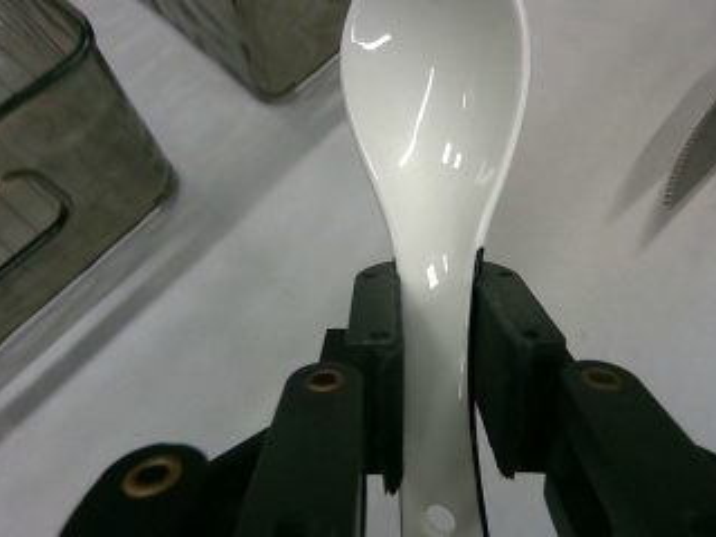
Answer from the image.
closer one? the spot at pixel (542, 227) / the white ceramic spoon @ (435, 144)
The white ceramic spoon @ (435, 144)

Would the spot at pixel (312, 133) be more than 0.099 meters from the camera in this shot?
Yep

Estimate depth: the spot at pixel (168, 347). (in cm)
17.4 centimeters

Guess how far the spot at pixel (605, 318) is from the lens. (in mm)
181 millimeters

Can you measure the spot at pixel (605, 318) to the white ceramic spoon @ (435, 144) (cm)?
13.2 centimeters

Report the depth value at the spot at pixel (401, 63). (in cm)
8.7 centimeters

